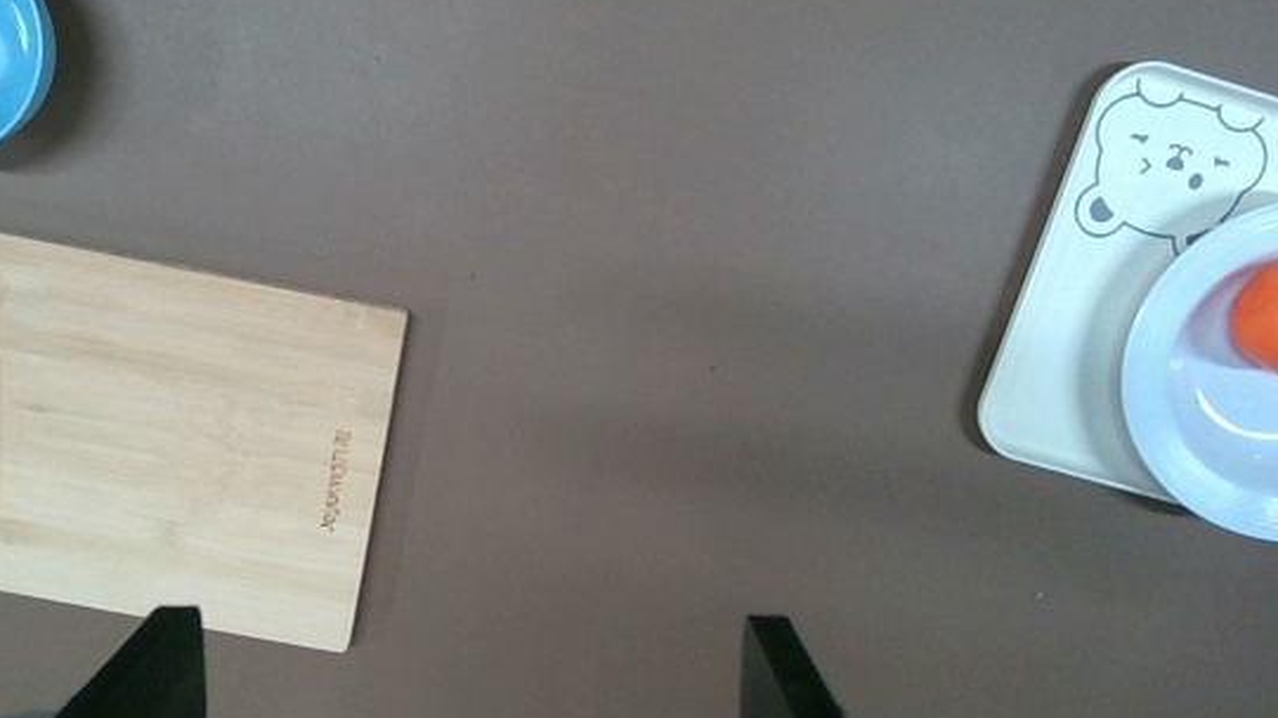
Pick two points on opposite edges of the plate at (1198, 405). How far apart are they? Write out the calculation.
True size ≈ 18.6 cm
Edge pixels: (1201, 239), (1201, 516)
Apparent size = 516 - 239 = 277 px
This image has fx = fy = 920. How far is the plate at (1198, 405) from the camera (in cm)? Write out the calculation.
Depth = focal length × true size / apparent size = 920 × 18.6 / 277 = 61.8 cm
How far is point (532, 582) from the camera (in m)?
0.627
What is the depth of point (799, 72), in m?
0.572
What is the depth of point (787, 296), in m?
0.597
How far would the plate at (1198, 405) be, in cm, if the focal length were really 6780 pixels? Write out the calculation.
Depth = focal length × true size / apparent size = 6780 × 18.6 / 277 = 455.3 cm
